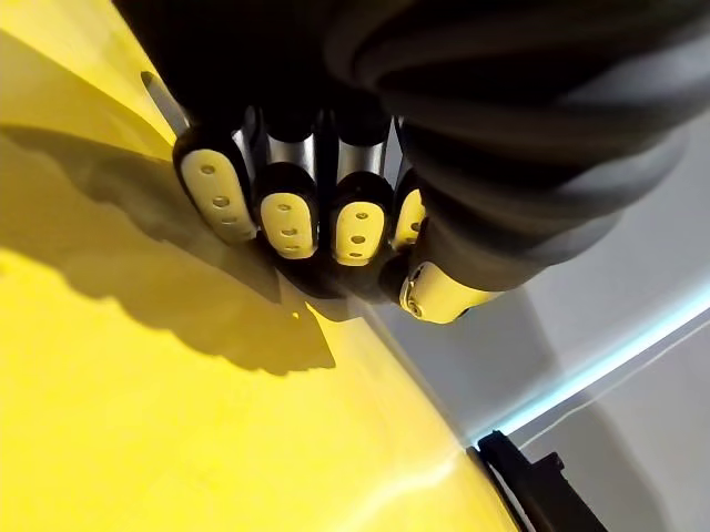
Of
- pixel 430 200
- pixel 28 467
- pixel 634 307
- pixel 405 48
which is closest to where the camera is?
pixel 28 467

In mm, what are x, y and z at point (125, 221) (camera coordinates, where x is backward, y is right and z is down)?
(-68, -48, -11)

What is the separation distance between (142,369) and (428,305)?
0.080 m

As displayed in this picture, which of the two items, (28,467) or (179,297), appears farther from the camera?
(179,297)

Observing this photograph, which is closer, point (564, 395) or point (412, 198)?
point (412, 198)

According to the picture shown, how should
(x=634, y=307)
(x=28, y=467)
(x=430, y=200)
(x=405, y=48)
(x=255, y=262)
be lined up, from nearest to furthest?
(x=28, y=467) < (x=405, y=48) < (x=430, y=200) < (x=255, y=262) < (x=634, y=307)

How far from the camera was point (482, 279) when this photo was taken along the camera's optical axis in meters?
0.083

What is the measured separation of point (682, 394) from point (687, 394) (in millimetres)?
12

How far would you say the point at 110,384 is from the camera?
4.0cm

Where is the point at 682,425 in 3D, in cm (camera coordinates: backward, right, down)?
(-80.1, 77.4, 36.1)

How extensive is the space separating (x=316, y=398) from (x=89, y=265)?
6.2 centimetres

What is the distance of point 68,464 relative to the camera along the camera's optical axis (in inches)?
1.26

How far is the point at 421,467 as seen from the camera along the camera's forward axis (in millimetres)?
151

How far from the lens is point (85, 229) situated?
0.060 m

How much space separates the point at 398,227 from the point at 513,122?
4.8 centimetres

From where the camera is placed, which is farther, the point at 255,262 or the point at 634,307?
the point at 634,307

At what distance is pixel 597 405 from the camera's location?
0.787 m

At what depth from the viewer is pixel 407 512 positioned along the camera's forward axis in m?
0.110

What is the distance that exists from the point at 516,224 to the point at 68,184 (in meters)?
0.091

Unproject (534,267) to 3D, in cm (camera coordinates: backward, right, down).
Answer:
(-7.2, 3.7, -0.2)

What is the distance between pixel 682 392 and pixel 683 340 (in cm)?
12.9

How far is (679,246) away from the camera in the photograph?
0.758 m

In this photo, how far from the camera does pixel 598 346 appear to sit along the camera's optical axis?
778mm
